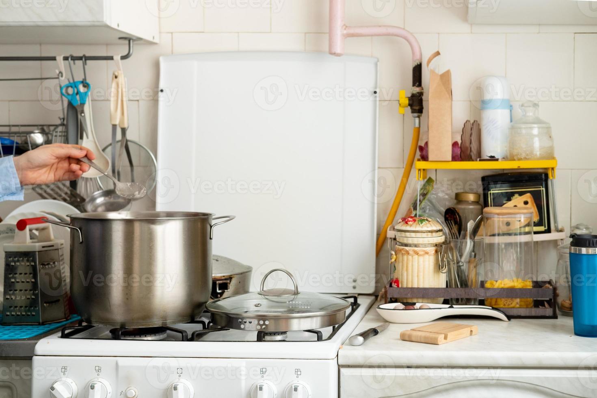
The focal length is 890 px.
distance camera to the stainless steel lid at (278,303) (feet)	5.4
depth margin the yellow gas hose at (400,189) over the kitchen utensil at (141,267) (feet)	1.4
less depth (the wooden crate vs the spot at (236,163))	wooden crate
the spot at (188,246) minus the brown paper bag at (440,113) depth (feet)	-0.9
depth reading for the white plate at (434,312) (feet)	5.7
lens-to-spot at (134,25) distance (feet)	6.5
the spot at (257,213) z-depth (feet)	6.8
